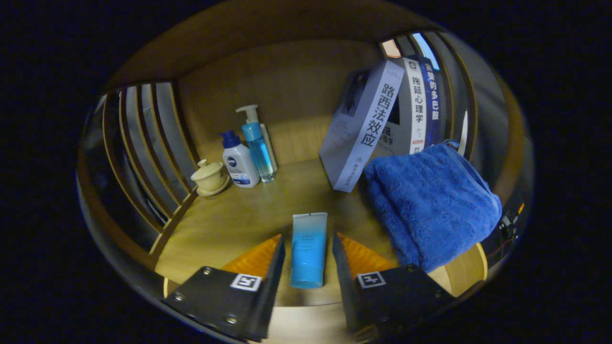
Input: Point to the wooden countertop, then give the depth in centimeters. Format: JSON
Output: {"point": [248, 215], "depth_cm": 24}
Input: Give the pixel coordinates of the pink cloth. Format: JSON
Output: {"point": null}
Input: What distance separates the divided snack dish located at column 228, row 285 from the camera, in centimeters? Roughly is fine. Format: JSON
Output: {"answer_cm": null}
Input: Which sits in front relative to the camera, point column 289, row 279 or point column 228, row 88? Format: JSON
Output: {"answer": "point column 289, row 279"}
